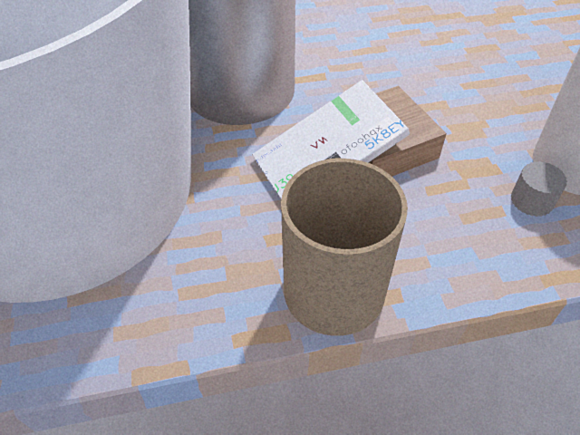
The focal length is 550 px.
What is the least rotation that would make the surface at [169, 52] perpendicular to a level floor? 7 deg.
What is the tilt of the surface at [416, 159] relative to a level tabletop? 90 deg.
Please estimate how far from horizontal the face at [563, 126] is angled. 89 deg.
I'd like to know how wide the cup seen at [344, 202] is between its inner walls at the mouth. 0.06 m.
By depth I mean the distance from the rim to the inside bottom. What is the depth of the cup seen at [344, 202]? 0.08 m.
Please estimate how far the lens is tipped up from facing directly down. 39 deg.
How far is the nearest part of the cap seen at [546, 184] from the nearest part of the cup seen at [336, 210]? 0.11 m.
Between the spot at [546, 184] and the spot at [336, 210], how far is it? 0.14 m.
